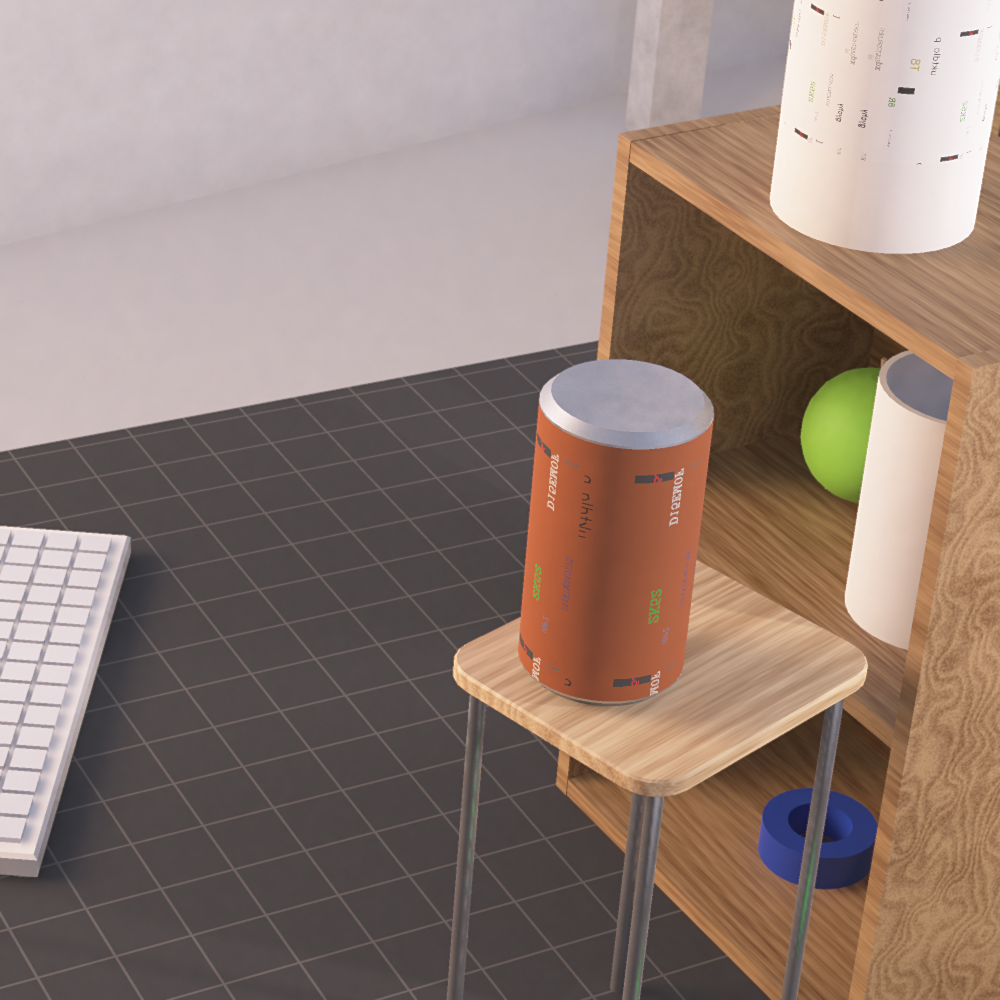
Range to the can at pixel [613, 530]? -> 1.04 m, roughly.
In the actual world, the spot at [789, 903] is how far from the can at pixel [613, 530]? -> Just about 0.37 m.
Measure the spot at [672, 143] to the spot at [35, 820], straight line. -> approx 0.45 m
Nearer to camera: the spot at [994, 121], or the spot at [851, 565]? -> The spot at [851, 565] is in front.
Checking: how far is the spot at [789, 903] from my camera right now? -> Approximately 1.34 m.
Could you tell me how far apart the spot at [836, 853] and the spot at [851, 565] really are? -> It comes to 0.18 m.
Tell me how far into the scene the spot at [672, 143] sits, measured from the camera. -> Somewhere near 1.24 m.
